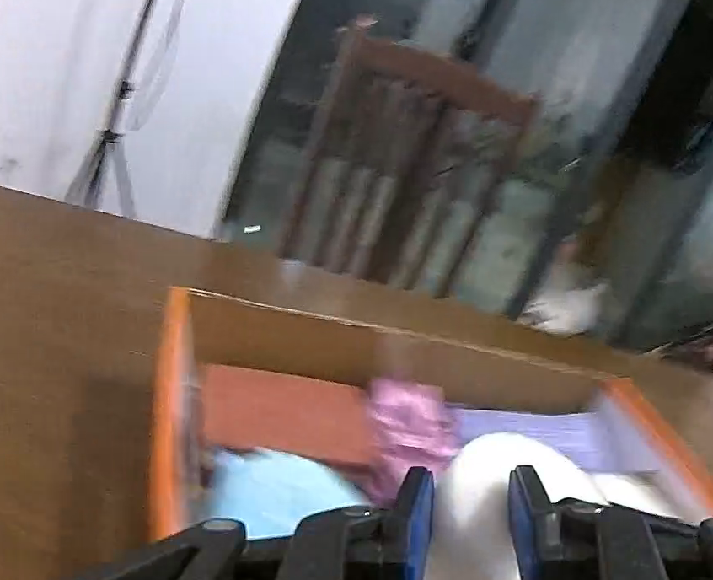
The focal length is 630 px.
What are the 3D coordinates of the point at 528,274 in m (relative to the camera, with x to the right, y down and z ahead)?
(0.638, -0.061, 2.289)

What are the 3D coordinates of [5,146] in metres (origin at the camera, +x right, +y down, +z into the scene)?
(-0.866, -0.353, 1.337)

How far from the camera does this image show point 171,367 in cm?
27.9

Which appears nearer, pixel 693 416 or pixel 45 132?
pixel 693 416

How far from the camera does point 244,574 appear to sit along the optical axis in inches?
3.60

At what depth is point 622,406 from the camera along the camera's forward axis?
432mm

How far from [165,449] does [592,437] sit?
0.31m

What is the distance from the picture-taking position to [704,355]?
6.693ft

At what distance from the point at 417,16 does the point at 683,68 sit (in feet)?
3.76

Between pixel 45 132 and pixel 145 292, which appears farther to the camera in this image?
pixel 45 132

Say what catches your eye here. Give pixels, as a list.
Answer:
- white soft ball (503, 463)

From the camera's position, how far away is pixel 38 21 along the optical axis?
4.107 feet

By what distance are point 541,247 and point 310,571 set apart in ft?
7.51

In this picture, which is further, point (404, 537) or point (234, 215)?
point (234, 215)

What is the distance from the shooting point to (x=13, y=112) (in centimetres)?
132.1

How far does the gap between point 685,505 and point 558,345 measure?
0.32 m

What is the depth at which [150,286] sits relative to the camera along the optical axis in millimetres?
470

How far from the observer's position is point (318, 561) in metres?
0.09
